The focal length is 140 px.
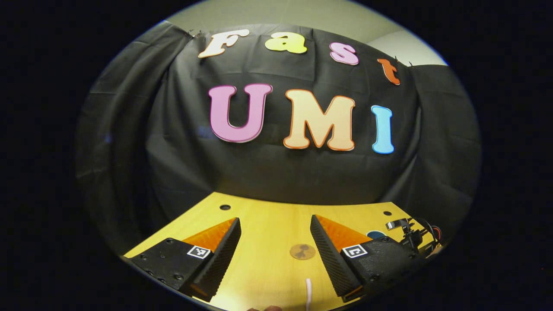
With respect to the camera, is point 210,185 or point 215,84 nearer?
point 215,84

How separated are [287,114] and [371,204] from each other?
77.7 cm

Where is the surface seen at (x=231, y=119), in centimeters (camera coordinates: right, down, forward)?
(-21.4, -21.0, 61.1)

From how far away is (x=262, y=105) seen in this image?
57.6cm

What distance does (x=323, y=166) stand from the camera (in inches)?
24.91

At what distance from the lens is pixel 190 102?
0.562 meters

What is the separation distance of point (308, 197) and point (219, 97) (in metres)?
0.730

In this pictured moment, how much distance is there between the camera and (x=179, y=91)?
1.757ft

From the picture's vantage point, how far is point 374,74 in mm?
511

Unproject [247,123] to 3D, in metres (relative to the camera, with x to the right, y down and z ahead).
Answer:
(-0.130, -0.175, 0.598)

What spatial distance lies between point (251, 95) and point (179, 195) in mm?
728

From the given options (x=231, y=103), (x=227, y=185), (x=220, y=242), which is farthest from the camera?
(x=227, y=185)

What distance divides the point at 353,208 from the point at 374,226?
198 millimetres

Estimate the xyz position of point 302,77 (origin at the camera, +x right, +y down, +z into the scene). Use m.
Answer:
(0.123, -0.438, 0.553)

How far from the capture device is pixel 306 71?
546 mm

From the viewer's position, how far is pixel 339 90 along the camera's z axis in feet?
1.830

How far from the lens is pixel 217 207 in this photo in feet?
1.826

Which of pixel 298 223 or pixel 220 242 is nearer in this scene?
pixel 220 242

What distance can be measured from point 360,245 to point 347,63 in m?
0.881

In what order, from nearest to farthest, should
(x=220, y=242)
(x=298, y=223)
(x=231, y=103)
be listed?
(x=220, y=242) < (x=298, y=223) < (x=231, y=103)

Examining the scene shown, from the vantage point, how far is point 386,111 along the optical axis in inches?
20.83

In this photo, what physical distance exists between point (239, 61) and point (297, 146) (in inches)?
23.52
